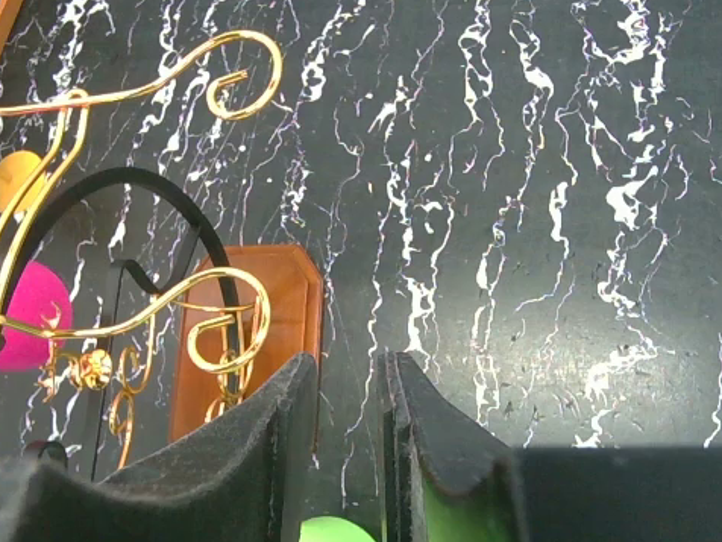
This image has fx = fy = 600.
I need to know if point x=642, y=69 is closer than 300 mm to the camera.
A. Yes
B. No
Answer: B
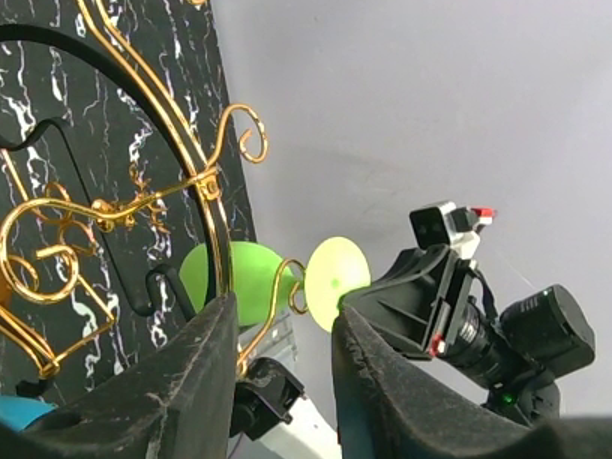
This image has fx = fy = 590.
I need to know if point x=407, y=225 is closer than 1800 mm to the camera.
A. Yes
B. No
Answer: A
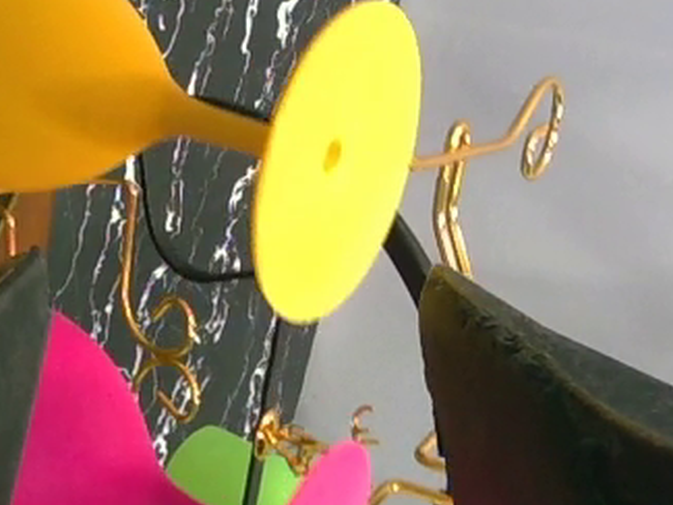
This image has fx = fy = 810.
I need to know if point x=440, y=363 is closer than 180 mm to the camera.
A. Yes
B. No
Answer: A
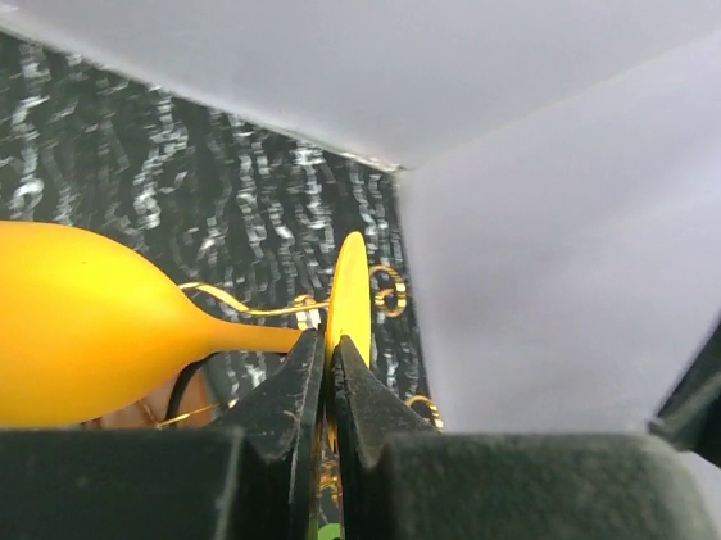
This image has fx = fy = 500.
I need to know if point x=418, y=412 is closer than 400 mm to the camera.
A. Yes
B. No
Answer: B
